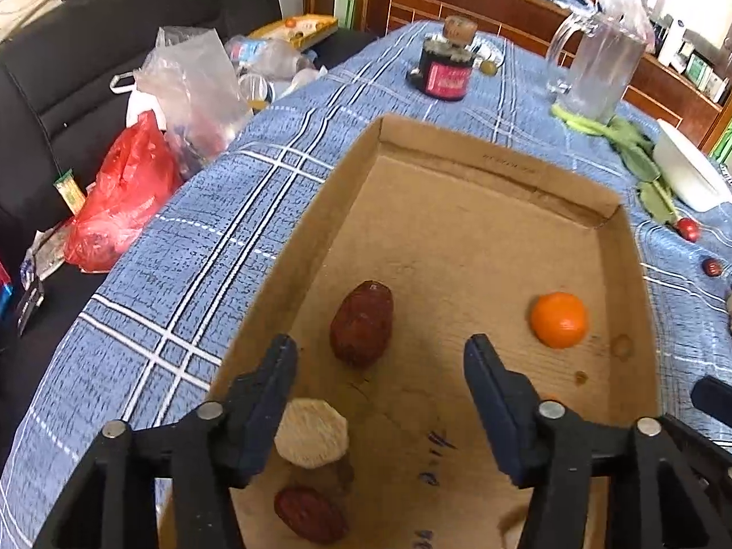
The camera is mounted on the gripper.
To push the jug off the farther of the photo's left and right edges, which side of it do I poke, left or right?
Right.
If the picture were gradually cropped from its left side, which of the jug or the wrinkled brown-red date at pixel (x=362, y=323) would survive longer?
The jug.
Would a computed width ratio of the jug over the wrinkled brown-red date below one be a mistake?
Yes.
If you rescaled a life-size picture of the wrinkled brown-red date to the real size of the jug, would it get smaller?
No.
